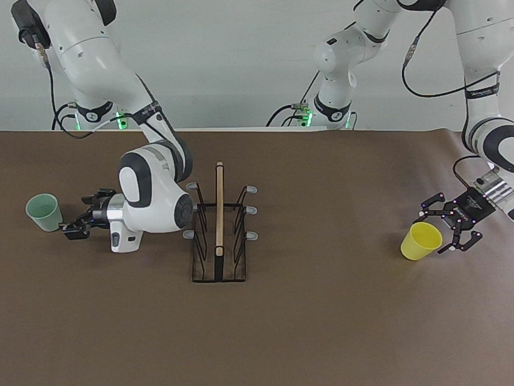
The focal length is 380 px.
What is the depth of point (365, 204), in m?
1.085
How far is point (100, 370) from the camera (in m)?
0.822
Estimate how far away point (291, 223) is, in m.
1.048
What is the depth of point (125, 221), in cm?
79.8
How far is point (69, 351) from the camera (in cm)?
84.3
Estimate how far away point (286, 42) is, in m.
1.683
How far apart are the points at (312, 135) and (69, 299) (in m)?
0.869
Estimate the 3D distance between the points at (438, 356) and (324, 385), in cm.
26.7
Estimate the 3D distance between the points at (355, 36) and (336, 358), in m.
0.873
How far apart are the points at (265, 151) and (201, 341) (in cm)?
61.6
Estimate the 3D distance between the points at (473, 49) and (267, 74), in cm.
109.7
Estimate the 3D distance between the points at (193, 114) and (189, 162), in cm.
124.0
